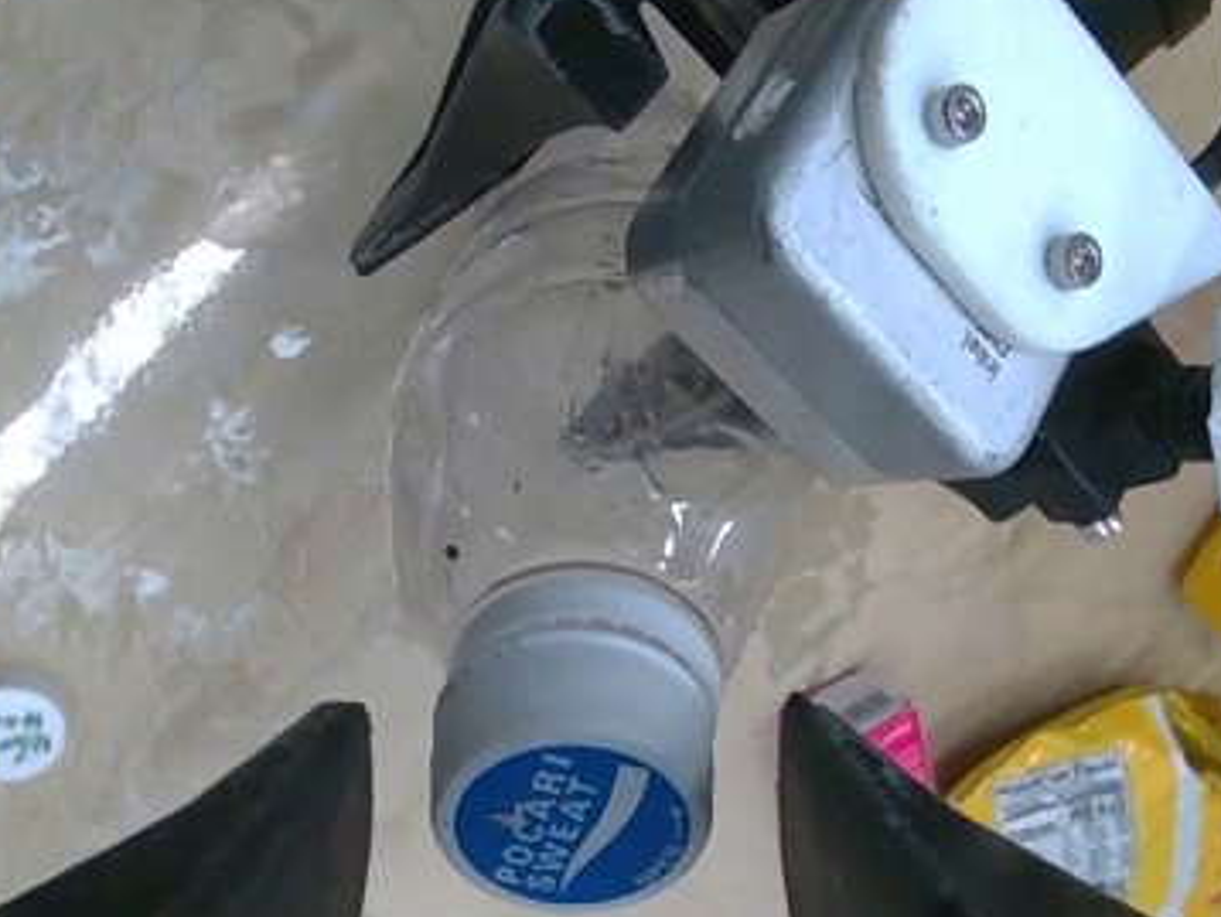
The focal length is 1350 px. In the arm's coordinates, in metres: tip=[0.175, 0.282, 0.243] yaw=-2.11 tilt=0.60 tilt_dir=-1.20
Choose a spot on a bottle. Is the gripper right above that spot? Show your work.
Bottle: pixel (591, 499)
Where the gripper would land: (570, 730)
Error right in the picture: about 0.010 m
Error up in the picture: about 0.021 m
Picture right, in the arm's axes = (cos(yaw), sin(yaw)) = (cos(-2.11), sin(-2.11)) = (-0.513, -0.858)
Picture up, in the arm's axes = (-sin(yaw), cos(yaw)) = (0.858, -0.513)
Move = error right * picture right + error up * picture up = 0.010 * (-0.513, -0.858) + 0.021 * (0.858, -0.513) = (0.013, -0.019) m
New position = tip + move = (0.175, 0.282) + (0.013, -0.019) = (0.188, 0.263) m
Length of the move = sqrt(0.013^2 + (-0.019)^2) = 0.023 m
Lined up (within 0.02 m)? 0.023 >= 0.02, so no
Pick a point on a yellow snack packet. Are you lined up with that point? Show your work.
Yellow snack packet: pixel (1151, 795)
Where the gripper would land: (570, 730)
Error right in the picture: about 0.309 m
Error up in the picture: about -0.202 m
Picture right, in the arm's axes = (cos(yaw), sin(yaw)) = (cos(-2.11), sin(-2.11)) = (-0.513, -0.858)
Picture up, in the arm's axes = (-sin(yaw), cos(yaw)) = (0.858, -0.513)
Move = error right * picture right + error up * picture up = 0.309 * (-0.513, -0.858) + (-0.202) * (0.858, -0.513) = (-0.332, -0.161) m
New position = tip + move = (0.175, 0.282) + (-0.332, -0.161) = (-0.157, 0.121) m
Length of the move = sqrt((-0.332)^2 + (-0.161)^2) = 0.369 m
Lined up (within 0.02 m)? 0.369 >= 0.02, so no
